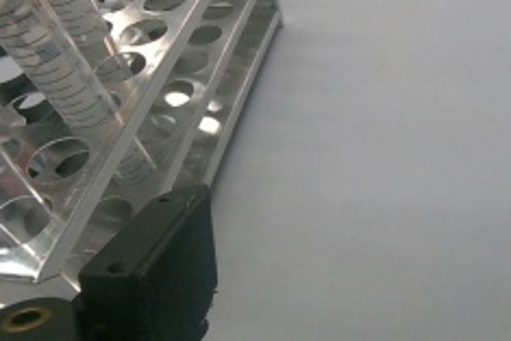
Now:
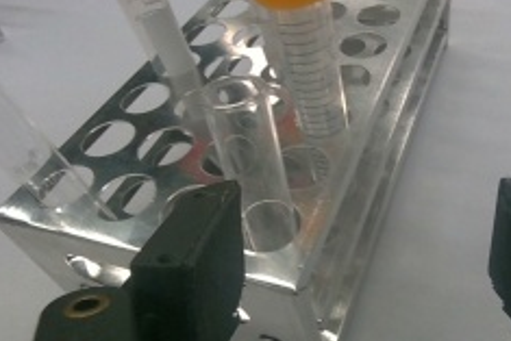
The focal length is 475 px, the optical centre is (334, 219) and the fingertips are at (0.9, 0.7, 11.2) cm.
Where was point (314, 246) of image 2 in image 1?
[64, 234]
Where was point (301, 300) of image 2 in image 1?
[52, 288]
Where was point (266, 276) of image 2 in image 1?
[9, 270]
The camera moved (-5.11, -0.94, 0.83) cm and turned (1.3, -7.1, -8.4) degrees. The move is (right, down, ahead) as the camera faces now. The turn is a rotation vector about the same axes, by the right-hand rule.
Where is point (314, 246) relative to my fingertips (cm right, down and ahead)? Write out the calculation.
In image 1: (64, 234)
Lens distortion: small
Without the rotation = (64, 234) rotated by (-1.3, 7.1, 8.4) degrees = (137, 210)
Parallax in x = 137 − 314 = -177 px
Pixels from centre = 137 − 334 = -197 px
Depth = (focal length × move right − pixels from centre × move ahead) ÷ parallax = (475 × (-5.11) − (-197) × 0.83) ÷ (-177) = (-2427.25 − (-163.51)) ÷ (-177) = -2263.74 ÷ (-177) = 12.8 cm
Right of the camera = (x − centre x) × depth ÷ focal length = (314 − 334) × 12.8 ÷ 475 = -0.5 cm
Down from the camera = (y − centre y) × depth ÷ focal length = (246 − 219) × 12.8 ÷ 475 = 0.7 cm
Offset = (right, down, depth) − fingertips = (-0.5, 0.7, 12.8) − (0.9, 0.7, 11.2) = (-1.4, 0.0, 1.6) cm
Between the fingers? maybe
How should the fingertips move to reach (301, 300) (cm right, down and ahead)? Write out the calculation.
In image 1: (52, 288)
Lens distortion: small
Without the rotation = (52, 288) rotated by (-1.3, 7.1, 8.4) degrees = (119, 259)
Parallax in x = 119 − 301 = -182 px
Pixels from centre = 119 − 334 = -215 px
Depth = (focal length × move right − pixels from centre × move ahead) ÷ parallax = (475 × (-5.11) − (-215) × 0.83) ÷ (-182) = (-2427.25 − (-178.45)) ÷ (-182) = -2248.8 ÷ (-182) = 12.4 cm
Right of the camera = (x − centre x) × depth ÷ focal length = (301 − 334) × 12.4 ÷ 475 = -0.9 cm
Down from the camera = (y − centre y) × depth ÷ focal length = (300 − 219) × 12.4 ÷ 475 = 2.1 cm
Offset = (right, down, depth) − fingertips = (-0.9, 2.1, 12.4) − (0.9, 0.7, 11.2) = (-1.8, 1.4, 1.2) cm
Between the fingers? maybe
